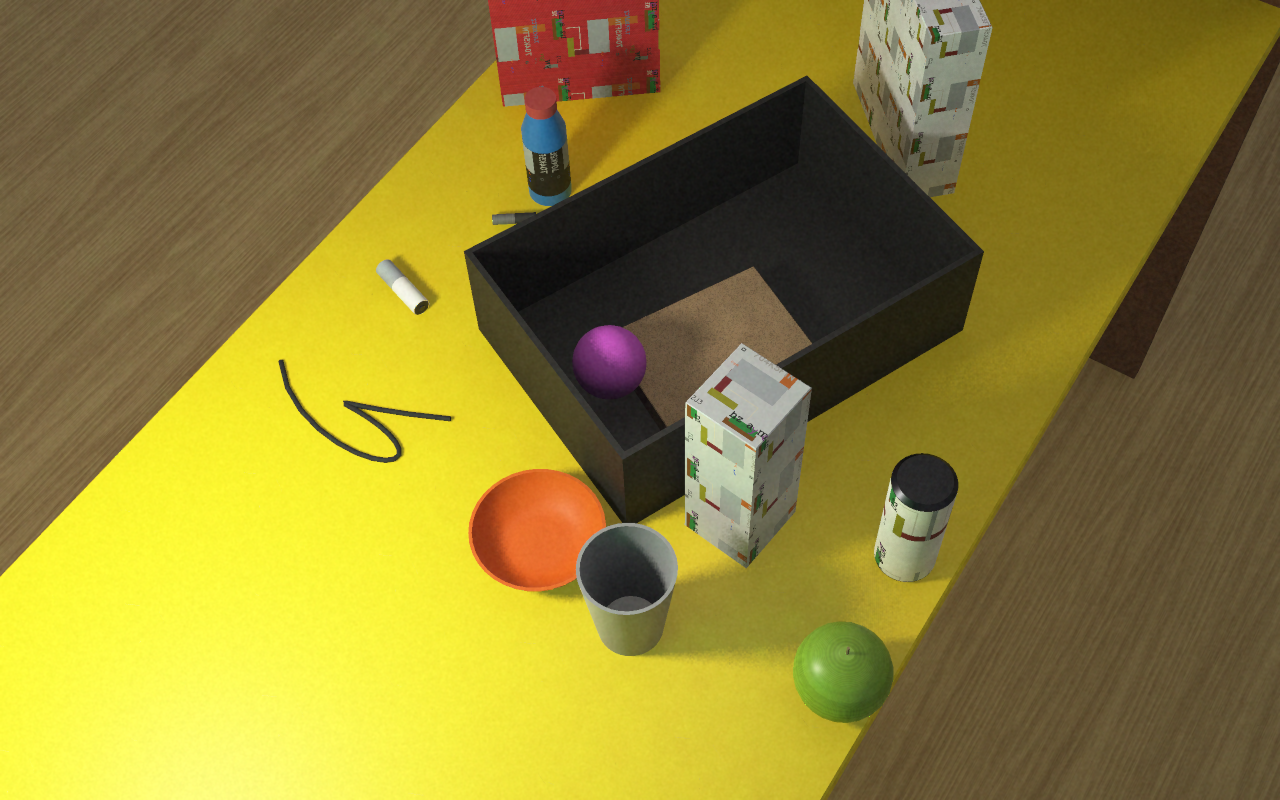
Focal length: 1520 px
- depth of the bottle at (545, 148): 1.46 metres
- 3D dist the bottle at (545, 148) to the spot at (657, 757): 0.59 metres
- measured distance the spot at (890, 706) to the battery at (402, 287): 0.92 metres
- the battery at (402, 287) depth from viewpoint: 1.46 metres
- front-most of the spot at (1170, 582), the spot at (657, 757): The spot at (657, 757)
- the spot at (737, 512) observed depth: 1.24 metres
- Euclidean the spot at (583, 250)–the spot at (737, 512): 0.34 metres
- lens-to-spot at (1238, 467) distance: 2.17 metres
